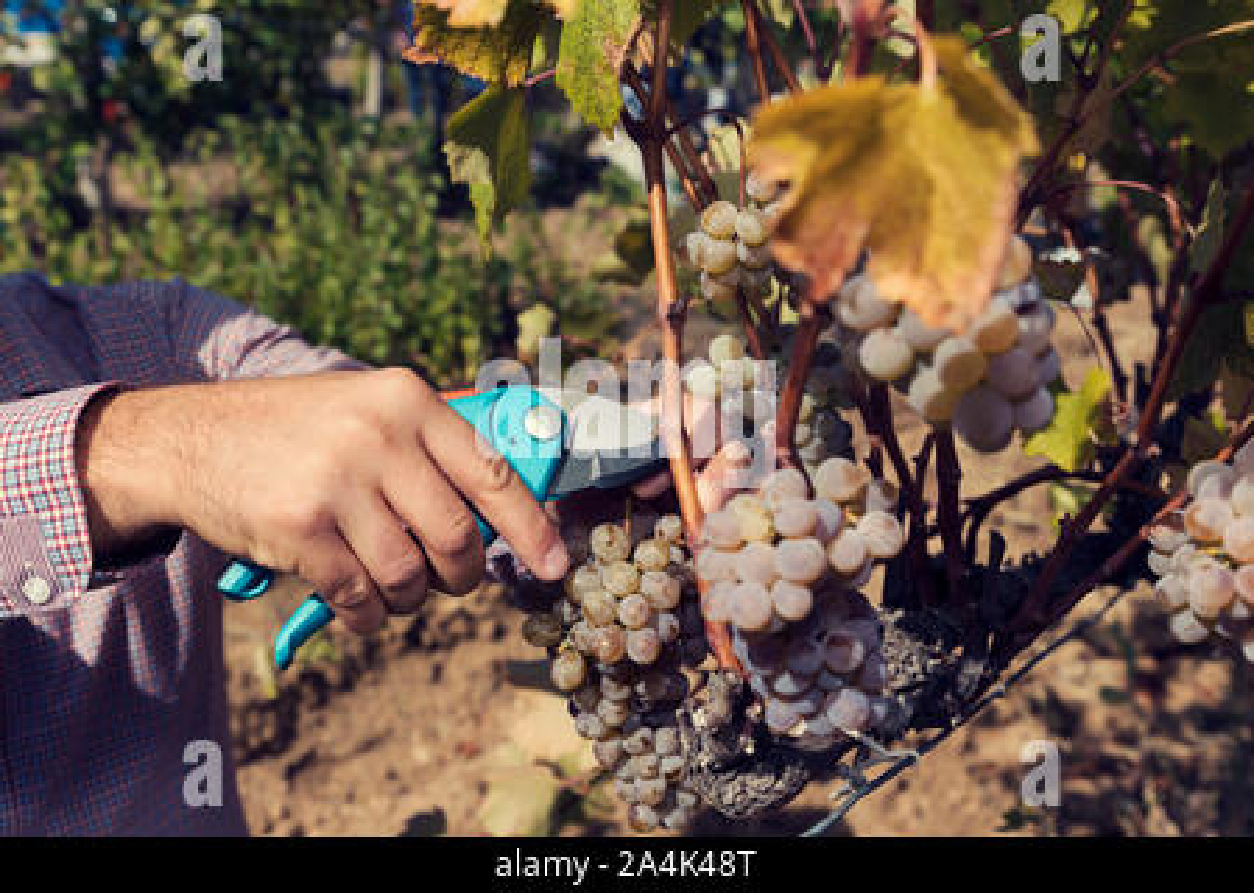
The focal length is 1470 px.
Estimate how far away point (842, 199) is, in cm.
43.5
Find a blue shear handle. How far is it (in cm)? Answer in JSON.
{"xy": [504, 439], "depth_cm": 63.0}
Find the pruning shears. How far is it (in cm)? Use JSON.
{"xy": [532, 447], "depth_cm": 62.8}
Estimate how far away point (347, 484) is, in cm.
56.5
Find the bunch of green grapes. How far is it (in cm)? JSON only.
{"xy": [629, 662], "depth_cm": 62.2}
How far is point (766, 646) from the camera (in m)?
0.555
